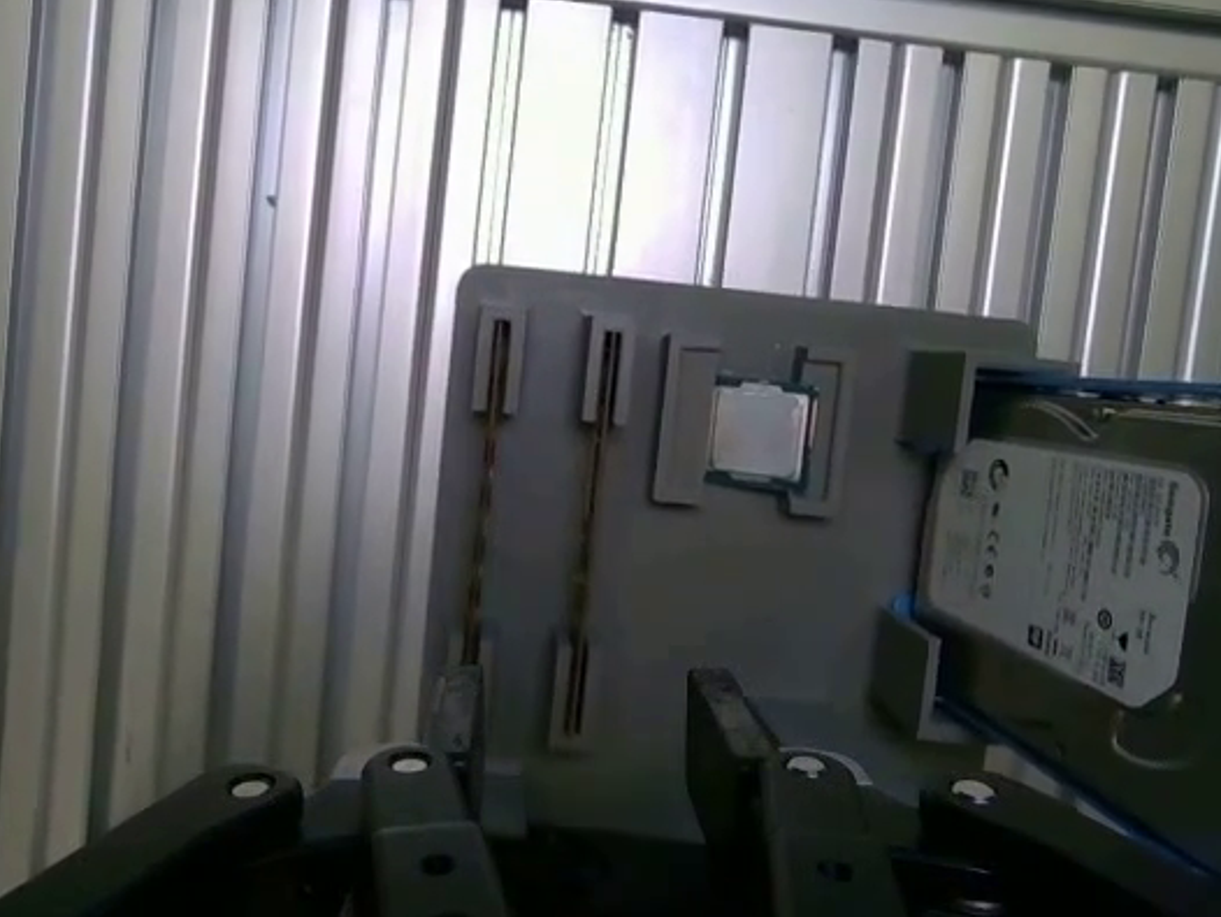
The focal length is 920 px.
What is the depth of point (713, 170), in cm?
32.1
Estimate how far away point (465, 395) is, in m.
0.313
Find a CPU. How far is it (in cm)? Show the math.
Location: (753, 428)
Edge pixels: (711, 428), (808, 440)
Size in the image = sqrt((808 - 711)^2 + (440 - 428)^2) = 98 px
Actual size: about 3.2 cm
Distance = focal length * actual size / size in the image = 920 * 3.2 / 98 = 30.0 cm
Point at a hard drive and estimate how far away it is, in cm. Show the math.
Location: (1078, 565)
Edge pixels: (1089, 388), (1089, 792)
Size in the image = 792 - 388 = 404 px
Actual size: about 10.4 cm
Distance = focal length * actual size / size in the image = 920 * 10.4 / 404 = 23.7 cm
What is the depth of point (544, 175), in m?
0.319
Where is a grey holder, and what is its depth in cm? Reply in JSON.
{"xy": [706, 609], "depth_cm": 32.2}
